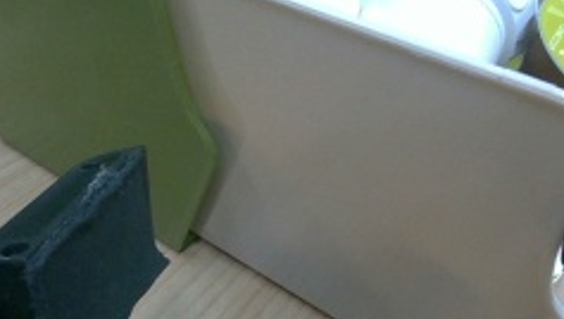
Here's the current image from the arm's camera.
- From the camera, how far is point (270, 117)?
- Depth: 127 mm.
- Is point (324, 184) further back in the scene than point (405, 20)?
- No.
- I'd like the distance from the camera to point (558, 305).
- Point (558, 305) sits about 103 mm away.
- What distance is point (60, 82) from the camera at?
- 172 mm, roughly.
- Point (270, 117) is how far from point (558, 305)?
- Best guess: 76 mm.
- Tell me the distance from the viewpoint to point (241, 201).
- Point (241, 201) sits about 160 mm away.
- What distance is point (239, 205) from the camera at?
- 163 mm from the camera.
